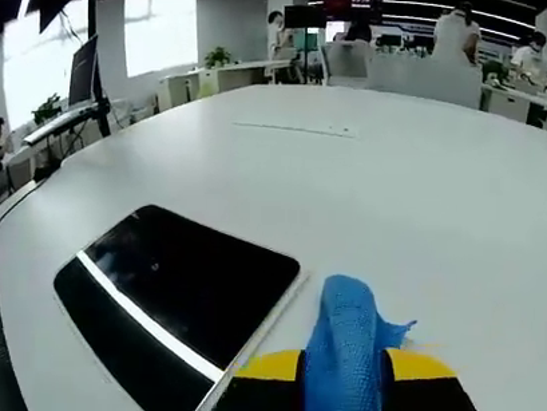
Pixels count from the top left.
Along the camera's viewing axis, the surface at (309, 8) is 3249 mm out.
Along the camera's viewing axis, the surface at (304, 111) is 675 mm out.
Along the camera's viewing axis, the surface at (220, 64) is 4028 mm out.
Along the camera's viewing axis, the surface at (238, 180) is 364 mm out.
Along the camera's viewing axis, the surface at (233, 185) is 354 mm out.
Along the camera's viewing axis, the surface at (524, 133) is 549 mm out.
